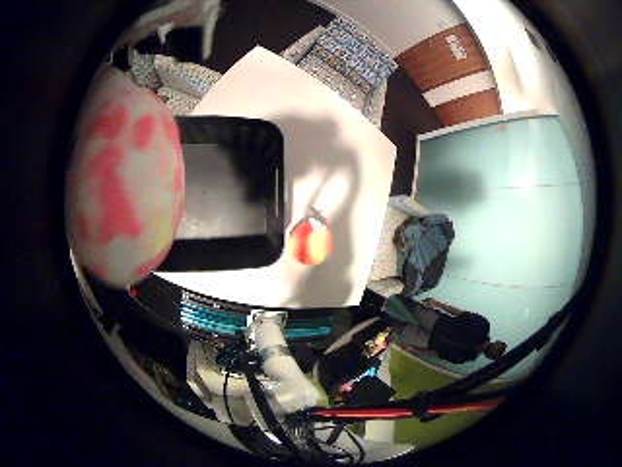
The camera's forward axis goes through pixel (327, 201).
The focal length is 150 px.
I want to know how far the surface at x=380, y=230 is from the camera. About 62.8 centimetres
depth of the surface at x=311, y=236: About 34.9 centimetres
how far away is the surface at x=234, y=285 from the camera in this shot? About 31.9 centimetres
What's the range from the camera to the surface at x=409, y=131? About 244.4 centimetres
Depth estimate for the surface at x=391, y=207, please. About 118.3 centimetres
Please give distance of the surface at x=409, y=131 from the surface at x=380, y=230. About 268.0 centimetres
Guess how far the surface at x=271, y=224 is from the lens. About 33.3 centimetres
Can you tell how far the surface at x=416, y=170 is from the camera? About 234.5 centimetres
